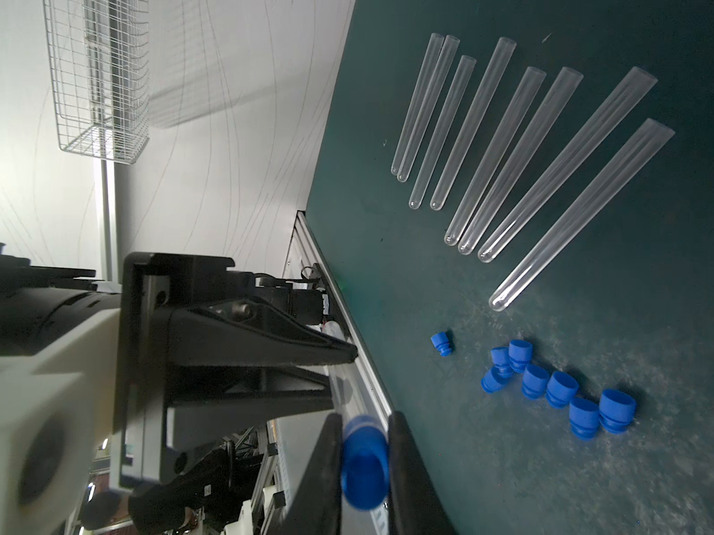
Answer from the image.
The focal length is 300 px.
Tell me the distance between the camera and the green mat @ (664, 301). The depth is 16.6 cm.
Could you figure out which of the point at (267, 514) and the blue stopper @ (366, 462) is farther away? That would be the point at (267, 514).
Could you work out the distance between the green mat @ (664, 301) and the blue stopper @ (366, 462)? Somewhere around 19.4 cm.
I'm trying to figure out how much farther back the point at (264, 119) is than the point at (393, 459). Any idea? Depth difference is 56.5 cm.
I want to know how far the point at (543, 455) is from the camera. 21.7 cm from the camera.
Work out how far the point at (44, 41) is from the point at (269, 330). Best guess: 65.4 cm.
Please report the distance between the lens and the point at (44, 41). The depth is 46.7 cm.
